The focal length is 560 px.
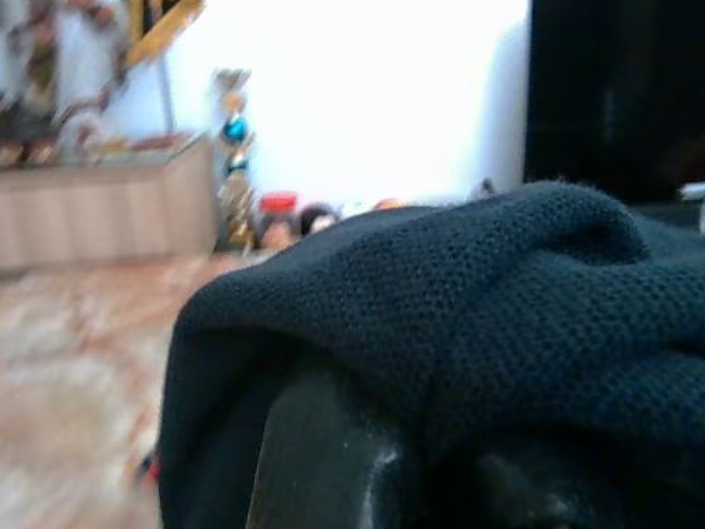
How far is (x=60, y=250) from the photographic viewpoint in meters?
0.92

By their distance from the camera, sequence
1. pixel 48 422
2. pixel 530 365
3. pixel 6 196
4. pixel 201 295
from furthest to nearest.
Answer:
pixel 6 196
pixel 48 422
pixel 201 295
pixel 530 365

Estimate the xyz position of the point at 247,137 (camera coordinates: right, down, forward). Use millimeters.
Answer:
(-268, -325, 1412)

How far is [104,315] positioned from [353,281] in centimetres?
67.4

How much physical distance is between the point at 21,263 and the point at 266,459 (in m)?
1.01

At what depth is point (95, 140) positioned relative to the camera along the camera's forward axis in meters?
1.17

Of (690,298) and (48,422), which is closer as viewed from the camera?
(690,298)

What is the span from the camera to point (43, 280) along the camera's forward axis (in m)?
0.79

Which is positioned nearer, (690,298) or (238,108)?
(690,298)

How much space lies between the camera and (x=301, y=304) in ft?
0.22

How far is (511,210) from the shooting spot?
0.211 ft

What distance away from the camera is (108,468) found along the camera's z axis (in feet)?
1.28

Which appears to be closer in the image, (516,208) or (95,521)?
(516,208)

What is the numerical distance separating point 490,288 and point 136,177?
3.029 feet

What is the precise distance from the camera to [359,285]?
0.06 m

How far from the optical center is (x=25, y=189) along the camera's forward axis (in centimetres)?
88.2

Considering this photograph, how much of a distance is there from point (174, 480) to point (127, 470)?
318mm

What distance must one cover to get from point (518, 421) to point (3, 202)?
1012 millimetres

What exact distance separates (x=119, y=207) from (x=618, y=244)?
942mm

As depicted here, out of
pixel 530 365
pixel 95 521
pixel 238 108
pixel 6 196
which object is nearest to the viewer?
pixel 530 365

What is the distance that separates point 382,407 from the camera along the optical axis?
0.197 ft

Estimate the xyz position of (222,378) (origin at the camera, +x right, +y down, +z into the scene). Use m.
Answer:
(-0.022, 0.020, 0.097)

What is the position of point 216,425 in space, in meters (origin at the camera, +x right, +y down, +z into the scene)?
(-0.025, 0.030, 0.103)
